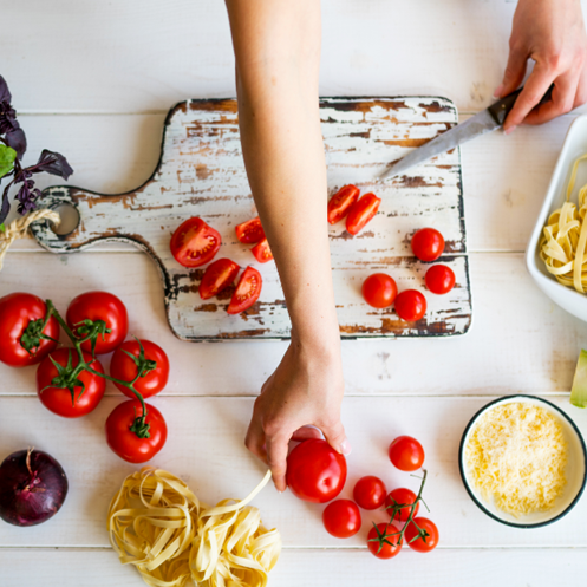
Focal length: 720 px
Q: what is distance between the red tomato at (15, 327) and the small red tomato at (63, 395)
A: about 7.4 cm
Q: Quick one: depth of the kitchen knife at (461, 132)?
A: about 68.8 cm
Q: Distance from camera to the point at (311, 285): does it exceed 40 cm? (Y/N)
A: Y
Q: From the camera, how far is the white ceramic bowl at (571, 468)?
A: about 65.6 cm
